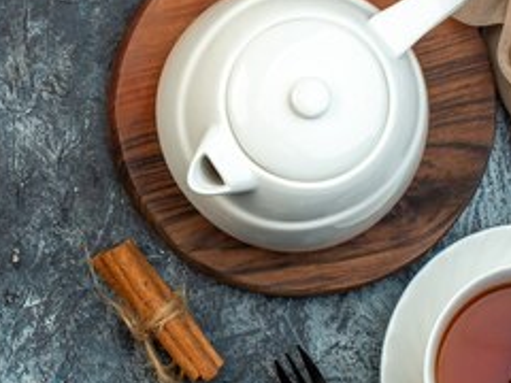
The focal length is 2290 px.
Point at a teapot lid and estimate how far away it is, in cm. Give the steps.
Location: (309, 98)
Edge pixels: (252, 158), (369, 35)
Span in the image = √((369 − 252)² + (158 − 35)²) = 170 px
Real span ≈ 8.0 cm
Distance = focal length × real span ÷ span in the image = 2290 × 8.0 ÷ 170 = 107.8 cm
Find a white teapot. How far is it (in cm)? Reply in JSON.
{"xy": [299, 109], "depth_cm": 106.8}
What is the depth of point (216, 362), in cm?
116.9
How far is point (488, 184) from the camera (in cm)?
121.7
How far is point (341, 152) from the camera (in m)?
1.083
